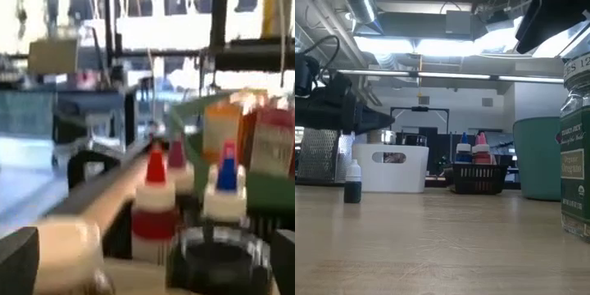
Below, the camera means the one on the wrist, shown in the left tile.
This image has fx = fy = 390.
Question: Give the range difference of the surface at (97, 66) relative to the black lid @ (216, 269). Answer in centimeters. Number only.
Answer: 316.4

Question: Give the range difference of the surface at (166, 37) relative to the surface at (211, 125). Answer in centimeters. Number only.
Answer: 294.6

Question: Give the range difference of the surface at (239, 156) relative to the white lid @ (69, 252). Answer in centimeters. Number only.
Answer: 22.0

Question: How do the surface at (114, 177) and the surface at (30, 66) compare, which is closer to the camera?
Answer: surface at (114, 177)

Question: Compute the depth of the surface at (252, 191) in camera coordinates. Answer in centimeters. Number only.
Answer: 36.7

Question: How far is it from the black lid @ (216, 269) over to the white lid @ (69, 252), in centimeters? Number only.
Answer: 6.1

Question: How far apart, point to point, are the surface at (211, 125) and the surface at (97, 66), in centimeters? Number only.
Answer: 303.5

